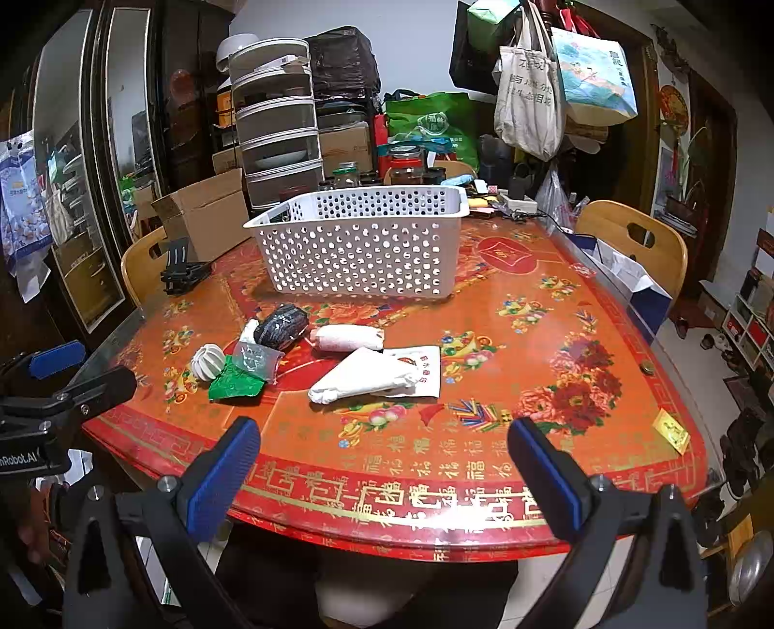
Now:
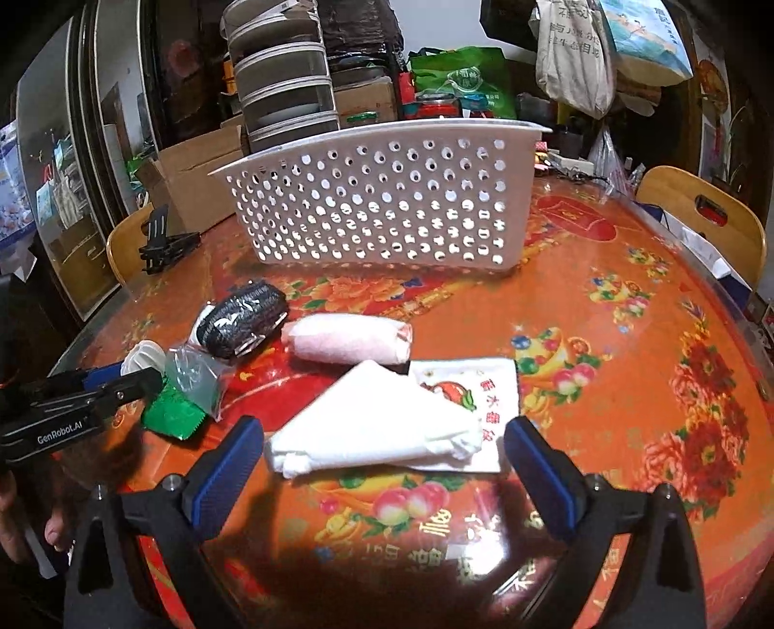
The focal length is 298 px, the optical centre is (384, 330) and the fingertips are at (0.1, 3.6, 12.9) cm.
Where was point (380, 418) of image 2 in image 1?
[371, 370]
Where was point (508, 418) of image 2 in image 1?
[434, 373]
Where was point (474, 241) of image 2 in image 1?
[421, 281]
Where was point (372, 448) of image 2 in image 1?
[368, 385]
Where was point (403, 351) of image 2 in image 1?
[379, 343]
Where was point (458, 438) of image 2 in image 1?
[407, 376]
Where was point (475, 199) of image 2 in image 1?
[421, 257]
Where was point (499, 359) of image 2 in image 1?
[432, 346]
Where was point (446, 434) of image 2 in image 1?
[402, 374]
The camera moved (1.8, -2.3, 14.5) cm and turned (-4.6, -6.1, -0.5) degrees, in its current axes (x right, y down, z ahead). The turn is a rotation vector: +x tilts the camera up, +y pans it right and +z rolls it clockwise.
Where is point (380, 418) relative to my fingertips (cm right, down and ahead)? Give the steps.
Same point in image 1: (371, 370)
Lens distortion: small
With the camera's turn undone = (371, 370) rotated by (4.6, 6.1, 0.5) degrees = (403, 346)
Shift in y = 346 - 418 = -72 px
Pixels from centre = 346 - 330 = 16 px
Depth = (focal length * move down - pixels from centre * move ahead) / shift = (298 * (-2.3) - 16 * 14.5) / (-72) = (-685.4 - 232) / (-72) = -917.4 / (-72) = 12.7 cm
Right of the camera ~ -0.2 cm
Down from the camera ~ 3.9 cm
Offset = (right, down, depth) - fingertips = (-0.2, 3.9, 12.7) - (0.1, 3.6, 12.9) = (-0.3, 0.3, -0.2) cm
Would the fingertips close on that exact spot? yes
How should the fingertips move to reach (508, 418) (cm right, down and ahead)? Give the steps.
Same point in image 1: (434, 373)
Lens distortion: too large to triangulate
Depth by eye ~ 13.2 cm
Right of the camera ~ 6.0 cm
Down from the camera ~ 4.3 cm
Offset = (right, down, depth) - fingertips = (6.0, 4.3, 13.2) - (0.1, 3.6, 12.9) = (5.9, 0.7, 0.3) cm
Would the fingertips close on that exact spot? no
